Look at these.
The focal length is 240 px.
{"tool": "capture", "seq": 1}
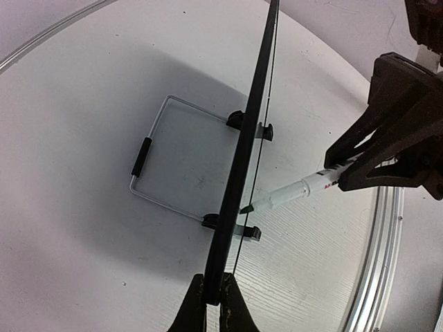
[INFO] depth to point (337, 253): 0.328m.
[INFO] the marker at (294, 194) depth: 0.109m.
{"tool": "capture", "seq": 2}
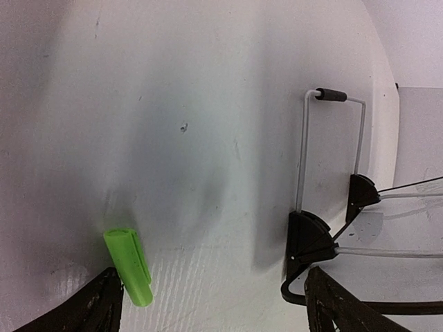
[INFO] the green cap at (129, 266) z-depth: 0.090m.
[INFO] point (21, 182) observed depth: 0.068m.
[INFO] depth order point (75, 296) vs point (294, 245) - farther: Point (294, 245).
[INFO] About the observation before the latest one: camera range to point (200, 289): 0.077m.
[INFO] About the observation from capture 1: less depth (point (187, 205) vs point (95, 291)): Point (95, 291).
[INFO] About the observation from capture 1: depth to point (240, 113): 0.357m.
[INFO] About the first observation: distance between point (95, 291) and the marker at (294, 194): 0.238m.
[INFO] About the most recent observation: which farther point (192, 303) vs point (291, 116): Point (291, 116).
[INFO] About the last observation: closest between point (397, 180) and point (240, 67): Point (240, 67).
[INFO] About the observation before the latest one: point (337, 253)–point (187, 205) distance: 0.254m.
